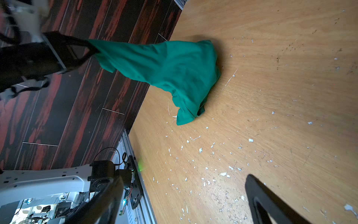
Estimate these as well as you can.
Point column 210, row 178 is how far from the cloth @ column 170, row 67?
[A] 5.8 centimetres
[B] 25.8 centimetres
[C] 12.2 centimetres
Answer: [B] 25.8 centimetres
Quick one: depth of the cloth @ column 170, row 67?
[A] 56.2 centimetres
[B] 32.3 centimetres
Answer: [B] 32.3 centimetres
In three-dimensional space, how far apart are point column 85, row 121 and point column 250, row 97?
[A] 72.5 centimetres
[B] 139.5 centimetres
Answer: [A] 72.5 centimetres
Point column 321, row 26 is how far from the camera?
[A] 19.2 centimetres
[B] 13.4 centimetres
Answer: [A] 19.2 centimetres
